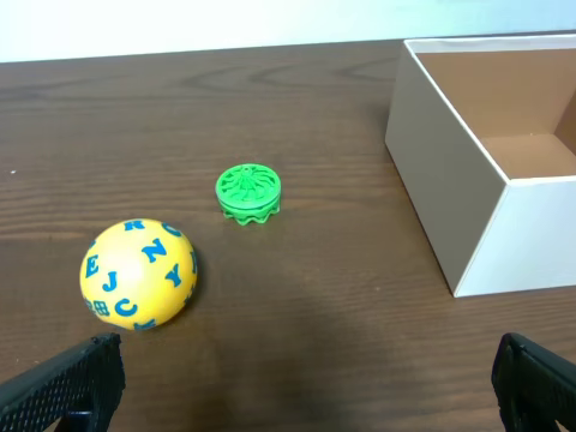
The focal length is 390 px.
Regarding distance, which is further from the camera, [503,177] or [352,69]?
[352,69]

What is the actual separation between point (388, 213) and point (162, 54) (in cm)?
41.5

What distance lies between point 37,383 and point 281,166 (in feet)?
1.02

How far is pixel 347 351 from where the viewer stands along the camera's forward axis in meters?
0.24

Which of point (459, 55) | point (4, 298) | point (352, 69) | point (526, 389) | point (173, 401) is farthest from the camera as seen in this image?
point (352, 69)

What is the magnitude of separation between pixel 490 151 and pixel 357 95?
16.9cm

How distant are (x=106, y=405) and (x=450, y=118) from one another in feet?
0.77

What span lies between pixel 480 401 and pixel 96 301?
22.1 cm

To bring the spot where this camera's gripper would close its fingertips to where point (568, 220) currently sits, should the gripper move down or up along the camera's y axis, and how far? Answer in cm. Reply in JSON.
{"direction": "up", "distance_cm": 3.2}

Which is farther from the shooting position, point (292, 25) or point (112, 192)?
point (292, 25)

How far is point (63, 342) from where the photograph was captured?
0.25 metres

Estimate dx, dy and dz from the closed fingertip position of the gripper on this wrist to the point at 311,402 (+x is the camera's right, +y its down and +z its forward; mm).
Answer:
(10, 70, 121)

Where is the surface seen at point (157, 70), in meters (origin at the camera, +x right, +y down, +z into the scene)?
(-0.171, -0.193, 0.520)

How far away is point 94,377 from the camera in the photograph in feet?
0.28

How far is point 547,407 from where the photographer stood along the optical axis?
0.08m

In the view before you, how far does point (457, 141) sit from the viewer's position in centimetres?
23.7

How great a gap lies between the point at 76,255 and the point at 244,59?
36.0 cm

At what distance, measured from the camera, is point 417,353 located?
0.772ft

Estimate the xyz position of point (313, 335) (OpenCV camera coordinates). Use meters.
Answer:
(0.017, 0.075, 0.246)

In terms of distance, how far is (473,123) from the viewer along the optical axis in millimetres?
377

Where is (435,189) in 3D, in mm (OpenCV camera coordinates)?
(107, -20, 278)

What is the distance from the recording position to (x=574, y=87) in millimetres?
352

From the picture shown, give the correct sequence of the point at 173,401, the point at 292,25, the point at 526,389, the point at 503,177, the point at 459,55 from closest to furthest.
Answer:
the point at 526,389 < the point at 503,177 < the point at 173,401 < the point at 459,55 < the point at 292,25

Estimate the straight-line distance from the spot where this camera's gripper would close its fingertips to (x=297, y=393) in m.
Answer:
0.14

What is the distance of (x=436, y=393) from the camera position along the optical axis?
0.22 metres

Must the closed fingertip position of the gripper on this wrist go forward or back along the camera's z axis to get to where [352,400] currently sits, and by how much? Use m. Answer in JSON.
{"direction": "forward", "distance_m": 0.122}
